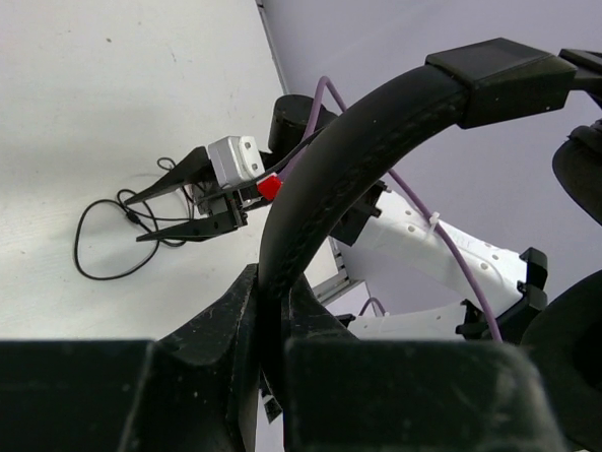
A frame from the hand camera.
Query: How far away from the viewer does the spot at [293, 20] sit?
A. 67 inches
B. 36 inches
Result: B
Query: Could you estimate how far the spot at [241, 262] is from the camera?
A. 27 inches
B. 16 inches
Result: A
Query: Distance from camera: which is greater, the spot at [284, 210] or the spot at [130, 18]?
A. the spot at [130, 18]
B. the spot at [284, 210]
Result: A
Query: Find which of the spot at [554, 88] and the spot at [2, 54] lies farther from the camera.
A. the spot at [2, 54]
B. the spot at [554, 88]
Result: A
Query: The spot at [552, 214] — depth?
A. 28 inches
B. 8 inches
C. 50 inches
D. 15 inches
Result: A
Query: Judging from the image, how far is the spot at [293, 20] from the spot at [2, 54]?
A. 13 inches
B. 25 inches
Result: B
